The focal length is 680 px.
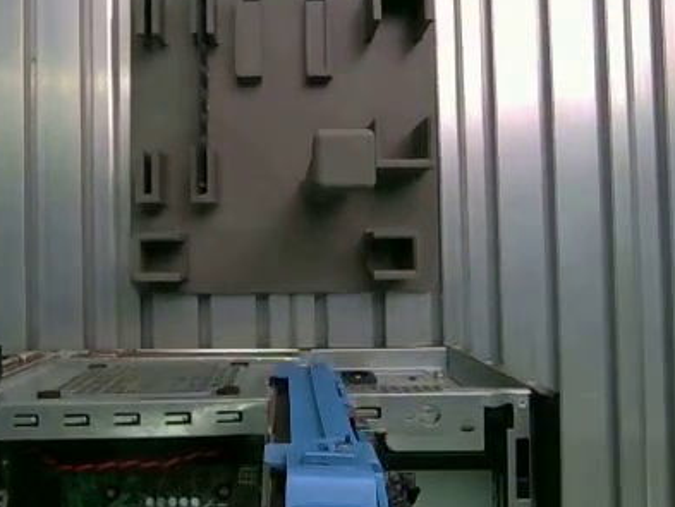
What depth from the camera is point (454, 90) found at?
0.476 m

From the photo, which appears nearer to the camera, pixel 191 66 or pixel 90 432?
pixel 90 432

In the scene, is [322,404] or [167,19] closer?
[322,404]

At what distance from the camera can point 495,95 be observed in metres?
0.479

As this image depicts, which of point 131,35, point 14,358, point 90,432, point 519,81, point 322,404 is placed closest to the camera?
point 322,404

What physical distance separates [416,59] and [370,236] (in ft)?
0.418

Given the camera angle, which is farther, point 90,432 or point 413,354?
point 413,354

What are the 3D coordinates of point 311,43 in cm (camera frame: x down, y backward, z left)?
(-13.9, -45.0, 1.7)

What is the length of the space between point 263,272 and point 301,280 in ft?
0.085

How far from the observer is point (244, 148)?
1.485 ft

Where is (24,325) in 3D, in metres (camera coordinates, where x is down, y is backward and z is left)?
(0.049, -0.443, 0.211)

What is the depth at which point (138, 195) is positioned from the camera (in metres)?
0.426

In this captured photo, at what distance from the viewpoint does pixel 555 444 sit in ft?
0.999

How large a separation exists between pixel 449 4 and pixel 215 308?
26.4 centimetres

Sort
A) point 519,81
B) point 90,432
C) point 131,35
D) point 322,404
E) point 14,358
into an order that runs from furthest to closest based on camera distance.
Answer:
point 519,81
point 131,35
point 14,358
point 90,432
point 322,404

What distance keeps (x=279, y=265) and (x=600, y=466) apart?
0.259m

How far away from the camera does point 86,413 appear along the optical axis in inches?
11.20

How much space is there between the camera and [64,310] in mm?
446

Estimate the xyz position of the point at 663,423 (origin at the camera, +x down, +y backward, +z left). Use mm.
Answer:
(116, -486, -222)

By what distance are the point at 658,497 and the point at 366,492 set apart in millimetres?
428

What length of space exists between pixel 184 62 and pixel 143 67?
2.8cm

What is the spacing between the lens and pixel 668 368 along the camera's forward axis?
0.486m

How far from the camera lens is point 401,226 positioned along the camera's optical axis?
465 millimetres
